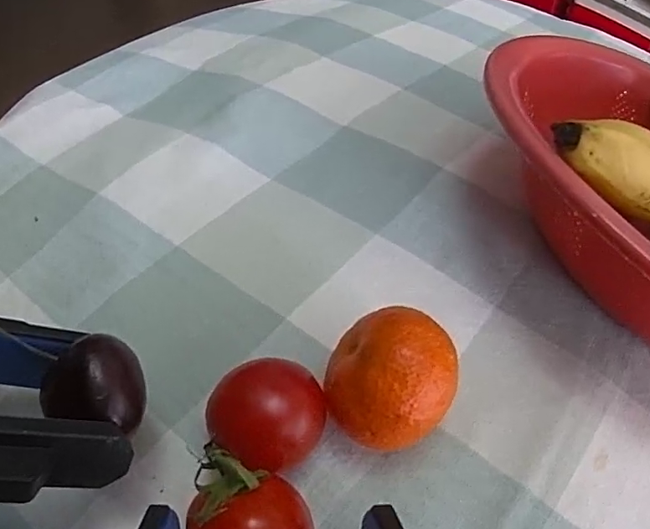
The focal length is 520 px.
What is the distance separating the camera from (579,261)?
167 millimetres

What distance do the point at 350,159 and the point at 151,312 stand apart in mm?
113

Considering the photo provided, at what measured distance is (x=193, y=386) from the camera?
153mm

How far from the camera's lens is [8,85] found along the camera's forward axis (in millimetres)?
1454

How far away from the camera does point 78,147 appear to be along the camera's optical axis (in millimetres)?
240

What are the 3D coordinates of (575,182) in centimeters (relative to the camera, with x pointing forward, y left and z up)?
(13.6, -7.2, 2.7)

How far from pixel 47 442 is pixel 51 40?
2.056m

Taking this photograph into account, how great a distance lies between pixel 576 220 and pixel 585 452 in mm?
73

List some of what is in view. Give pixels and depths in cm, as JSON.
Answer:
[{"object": "red bowl", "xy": [618, 277], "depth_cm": 14.8}]

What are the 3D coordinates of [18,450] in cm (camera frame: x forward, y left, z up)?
(9.0, 6.5, -3.7)

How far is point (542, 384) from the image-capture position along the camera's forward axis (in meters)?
0.158

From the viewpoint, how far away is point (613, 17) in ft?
5.034

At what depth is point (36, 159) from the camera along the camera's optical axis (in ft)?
0.775

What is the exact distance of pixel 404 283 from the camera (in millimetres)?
184

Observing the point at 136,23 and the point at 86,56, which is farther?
the point at 136,23

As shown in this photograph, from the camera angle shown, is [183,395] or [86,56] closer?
[183,395]

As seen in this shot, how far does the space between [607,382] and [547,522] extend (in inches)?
2.29

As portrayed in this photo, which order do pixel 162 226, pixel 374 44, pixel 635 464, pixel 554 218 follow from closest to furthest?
1. pixel 635 464
2. pixel 554 218
3. pixel 162 226
4. pixel 374 44
